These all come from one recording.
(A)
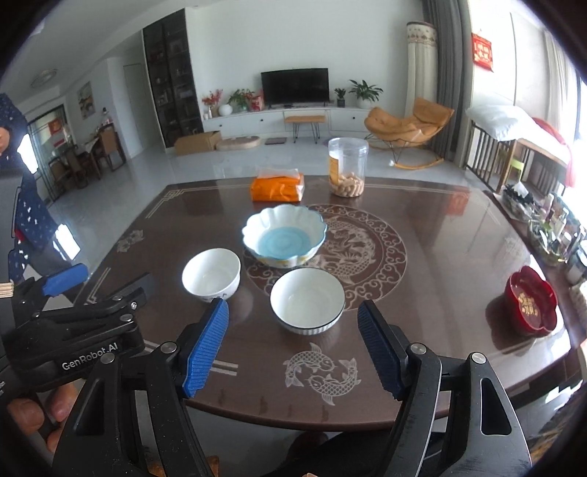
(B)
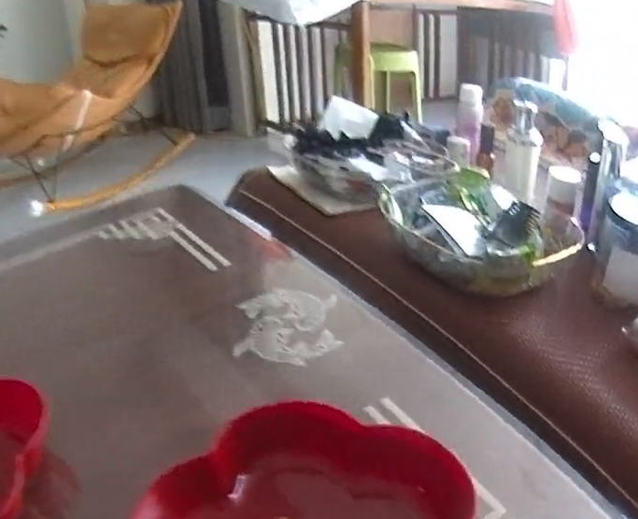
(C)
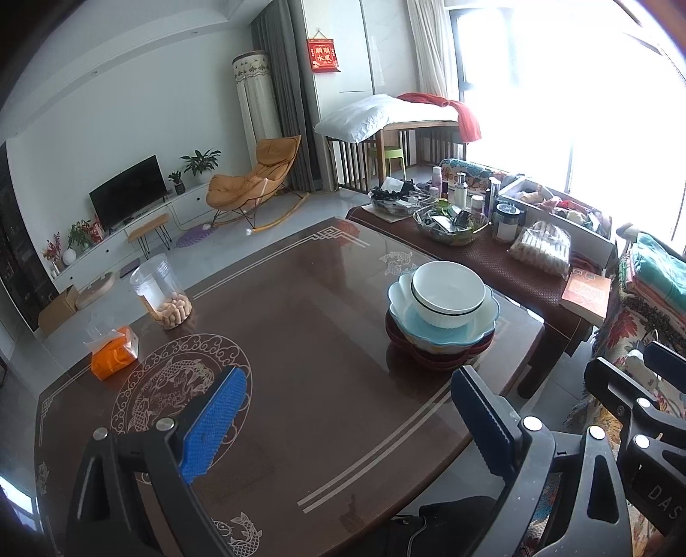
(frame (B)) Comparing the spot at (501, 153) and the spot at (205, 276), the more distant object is the spot at (501, 153).
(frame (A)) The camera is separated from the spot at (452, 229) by 49.8 cm.
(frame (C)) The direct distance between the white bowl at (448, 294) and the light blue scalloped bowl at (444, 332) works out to 6.3 cm.
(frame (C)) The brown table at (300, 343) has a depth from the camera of 47.3 cm.
